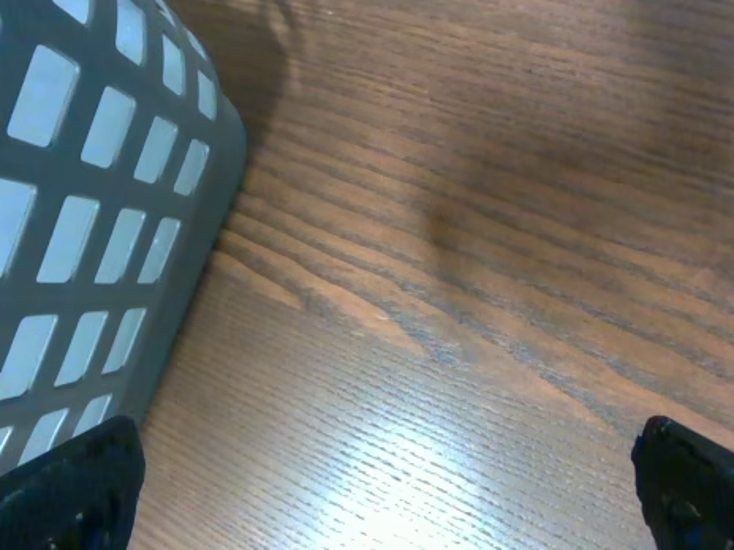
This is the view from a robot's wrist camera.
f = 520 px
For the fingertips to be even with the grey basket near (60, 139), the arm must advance 2.1 in.
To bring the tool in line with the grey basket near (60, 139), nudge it left.
